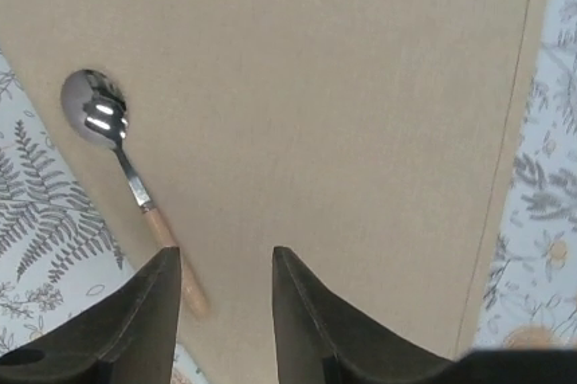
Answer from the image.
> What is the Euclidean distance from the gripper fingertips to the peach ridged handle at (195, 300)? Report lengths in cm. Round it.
19 cm.
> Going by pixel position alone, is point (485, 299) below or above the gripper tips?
Below.
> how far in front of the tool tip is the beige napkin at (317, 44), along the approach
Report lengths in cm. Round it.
21 cm.
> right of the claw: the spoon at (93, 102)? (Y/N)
N.
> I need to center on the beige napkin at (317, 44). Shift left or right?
Right.
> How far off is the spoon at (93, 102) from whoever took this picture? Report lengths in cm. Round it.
31 cm.
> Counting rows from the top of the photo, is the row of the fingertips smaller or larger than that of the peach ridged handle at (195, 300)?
Smaller.
